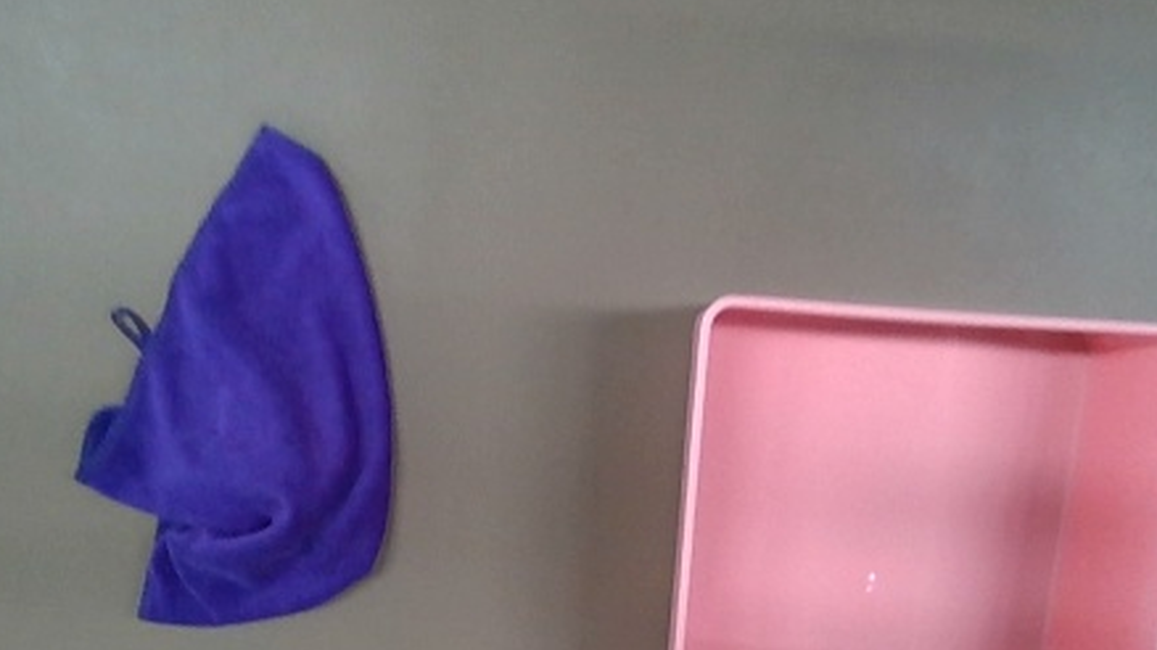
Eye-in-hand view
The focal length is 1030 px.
Measured across, the cloth comes to 15.5 cm.
From the lens, the pink bin is about 57.7 cm away.
At its longest, the cloth measures roughly 23.3 cm.
The pink bin @ x=933, y=521 and the cloth @ x=246, y=437 are 38.0 cm apart.
In this image, the depth of the cloth is roughly 54.2 cm.
